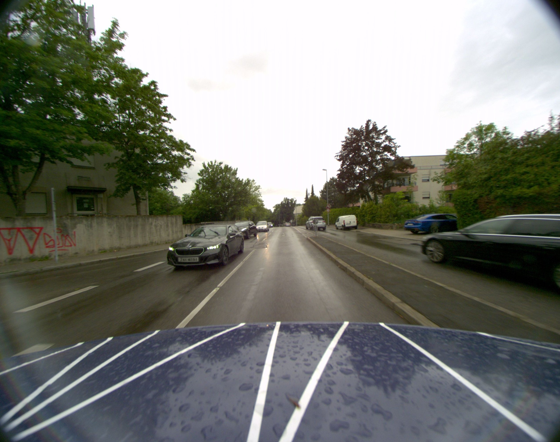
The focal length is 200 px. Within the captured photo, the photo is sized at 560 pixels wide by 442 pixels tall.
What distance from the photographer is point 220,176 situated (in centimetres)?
3994

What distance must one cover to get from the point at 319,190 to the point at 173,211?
130 ft

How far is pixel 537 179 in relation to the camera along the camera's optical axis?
841 centimetres

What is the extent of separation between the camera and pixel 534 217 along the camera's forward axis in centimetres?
855

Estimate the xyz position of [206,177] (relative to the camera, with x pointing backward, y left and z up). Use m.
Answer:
(-35.33, 12.93, 7.56)

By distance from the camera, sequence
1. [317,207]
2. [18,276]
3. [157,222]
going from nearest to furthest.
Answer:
[18,276] < [157,222] < [317,207]

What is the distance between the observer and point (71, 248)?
9.87 meters

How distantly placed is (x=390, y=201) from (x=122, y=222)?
2226cm

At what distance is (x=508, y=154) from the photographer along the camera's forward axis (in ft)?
33.7

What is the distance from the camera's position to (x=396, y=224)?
19.9m

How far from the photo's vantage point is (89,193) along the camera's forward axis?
15.7 m

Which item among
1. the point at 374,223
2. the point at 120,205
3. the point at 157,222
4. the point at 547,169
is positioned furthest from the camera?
the point at 374,223

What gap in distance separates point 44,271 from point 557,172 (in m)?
20.3

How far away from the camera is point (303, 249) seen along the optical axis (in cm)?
1042

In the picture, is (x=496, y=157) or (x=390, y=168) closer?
(x=496, y=157)

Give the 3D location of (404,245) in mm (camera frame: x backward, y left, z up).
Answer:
(-10803, -6672, -1314)

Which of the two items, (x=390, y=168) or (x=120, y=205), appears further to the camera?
(x=390, y=168)

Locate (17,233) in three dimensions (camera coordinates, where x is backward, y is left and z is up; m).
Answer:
(-8.37, 11.02, -0.51)

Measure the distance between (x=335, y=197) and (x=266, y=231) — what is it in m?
33.0

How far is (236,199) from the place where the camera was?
37.8m

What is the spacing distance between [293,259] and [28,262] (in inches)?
450

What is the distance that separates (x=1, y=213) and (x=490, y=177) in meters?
28.2

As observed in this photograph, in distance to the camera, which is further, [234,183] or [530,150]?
[234,183]
